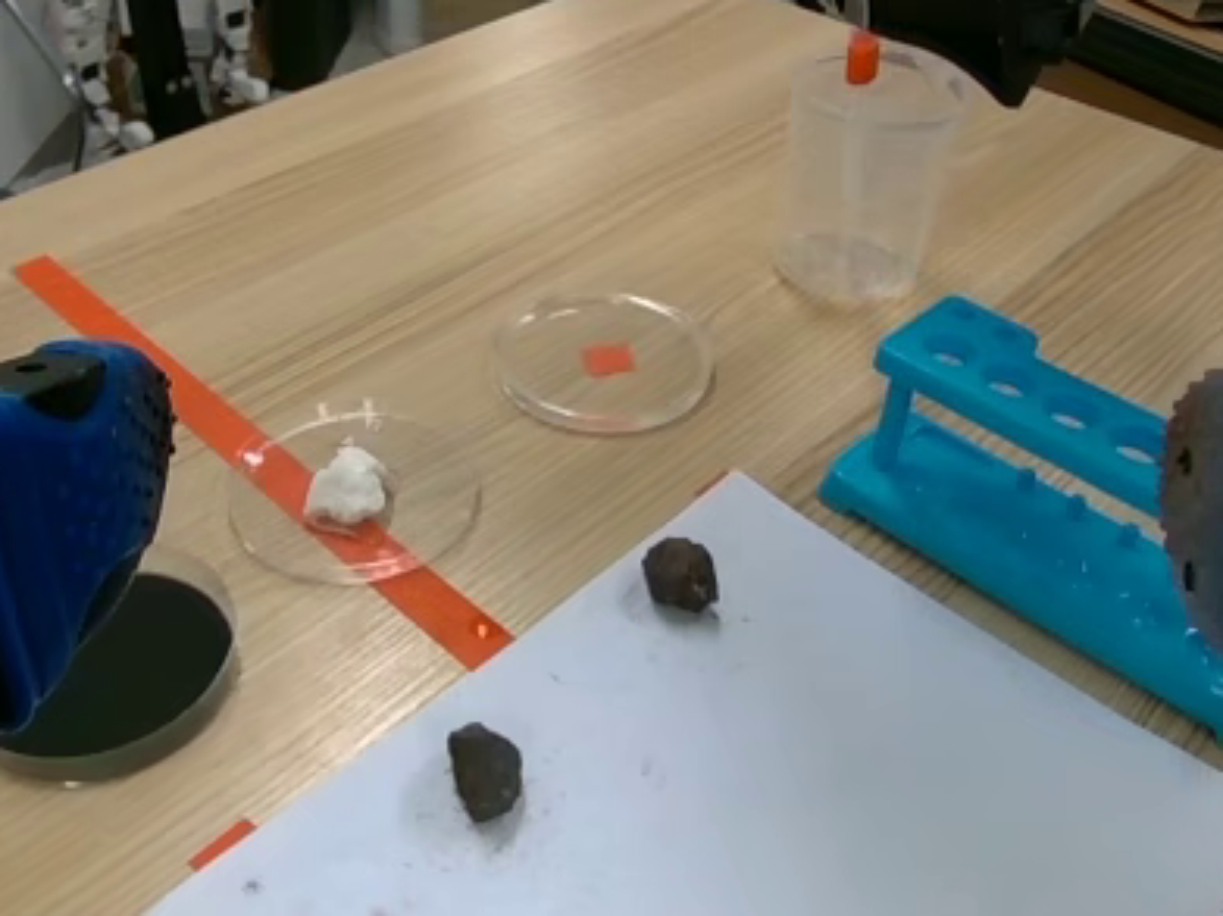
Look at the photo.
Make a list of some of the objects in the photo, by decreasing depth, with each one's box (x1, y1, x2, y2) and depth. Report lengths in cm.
1. red plastic object: [582, 344, 638, 378]; 52.4 cm
2. clear petri dish: [494, 294, 713, 435]; 52.2 cm
3. clear plastic beaker: [776, 34, 970, 303]; 50.0 cm
4. red plastic object: [845, 31, 882, 84]; 46.6 cm
5. clear petri dish: [228, 403, 482, 585]; 46.2 cm
6. white crumpled lump: [303, 441, 388, 528]; 44.2 cm
7. dark brown rock: [641, 538, 719, 613]; 40.7 cm
8. dark brown rock: [447, 722, 522, 825]; 34.7 cm

